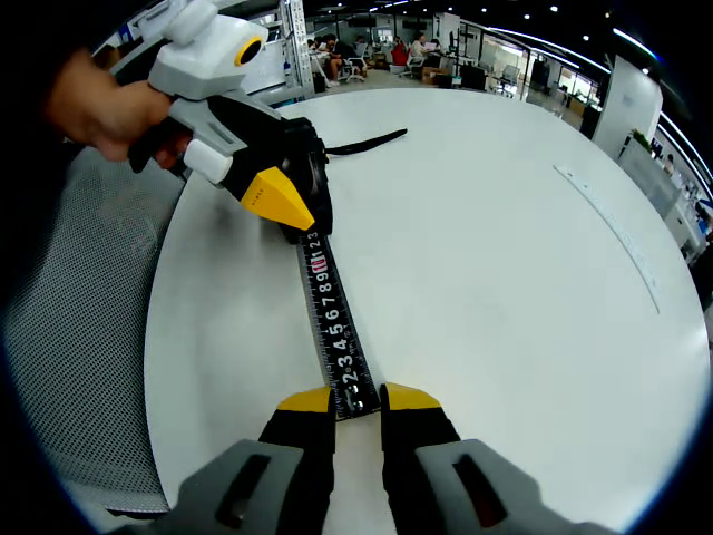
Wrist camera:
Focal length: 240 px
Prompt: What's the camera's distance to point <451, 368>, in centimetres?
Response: 12.8 centimetres.

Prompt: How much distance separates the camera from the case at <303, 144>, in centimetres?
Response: 14.0 centimetres.

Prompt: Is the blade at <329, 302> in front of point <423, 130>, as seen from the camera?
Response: Yes.

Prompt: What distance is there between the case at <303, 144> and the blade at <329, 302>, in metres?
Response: 0.108 metres.

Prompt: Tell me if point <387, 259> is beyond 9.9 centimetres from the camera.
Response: Yes.

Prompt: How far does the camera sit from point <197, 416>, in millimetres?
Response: 113 millimetres.

